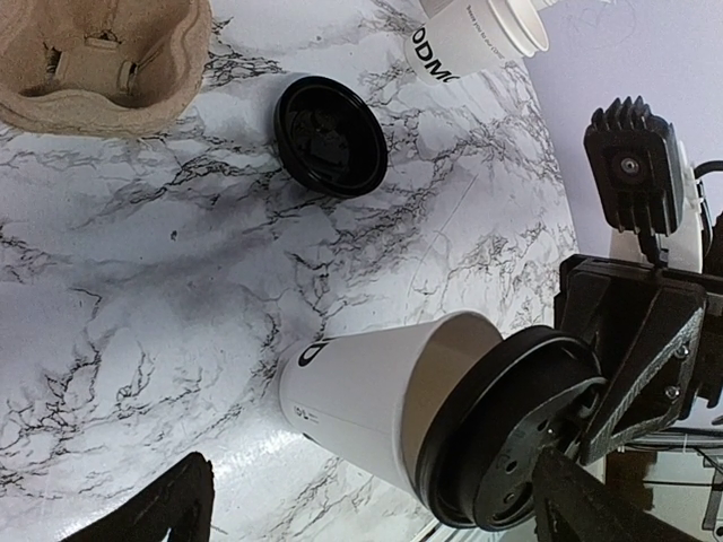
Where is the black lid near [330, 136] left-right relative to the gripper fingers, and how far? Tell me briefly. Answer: Just about 29 millimeters to the left.
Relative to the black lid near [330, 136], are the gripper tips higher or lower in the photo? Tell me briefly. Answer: In the photo, the gripper tips appear lower than the black lid near [330, 136].
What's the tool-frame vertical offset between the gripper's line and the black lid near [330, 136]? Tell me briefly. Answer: Should be 72 millimeters up.
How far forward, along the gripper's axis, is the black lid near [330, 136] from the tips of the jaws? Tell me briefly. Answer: 216 millimeters or so.
